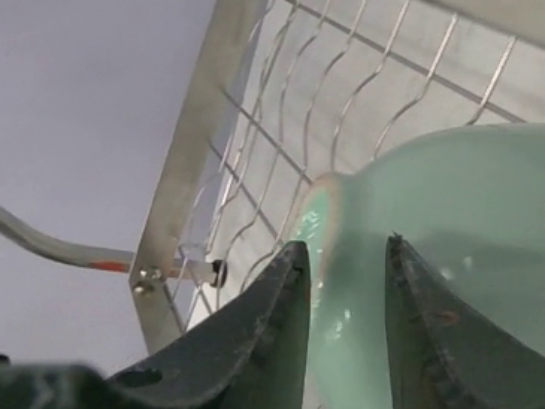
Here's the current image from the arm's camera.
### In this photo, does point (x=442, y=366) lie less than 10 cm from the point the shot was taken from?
yes

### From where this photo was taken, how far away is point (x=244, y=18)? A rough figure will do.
about 46 cm

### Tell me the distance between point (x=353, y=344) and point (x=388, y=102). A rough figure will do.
about 18 cm

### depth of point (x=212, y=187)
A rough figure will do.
about 50 cm

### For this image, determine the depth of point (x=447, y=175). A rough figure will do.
about 16 cm

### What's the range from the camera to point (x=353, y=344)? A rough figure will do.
about 16 cm

